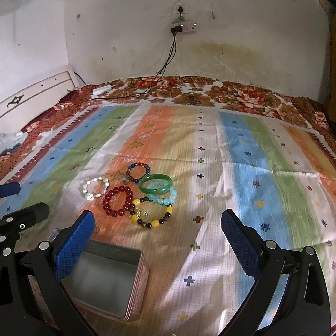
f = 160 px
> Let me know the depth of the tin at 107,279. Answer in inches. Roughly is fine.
7in
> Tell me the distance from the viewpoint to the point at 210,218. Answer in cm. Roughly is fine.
27cm
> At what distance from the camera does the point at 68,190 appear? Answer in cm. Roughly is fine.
32cm
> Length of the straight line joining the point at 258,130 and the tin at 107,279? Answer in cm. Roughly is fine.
67cm
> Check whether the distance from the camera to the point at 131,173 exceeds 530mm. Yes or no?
no
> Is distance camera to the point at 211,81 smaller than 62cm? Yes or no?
no
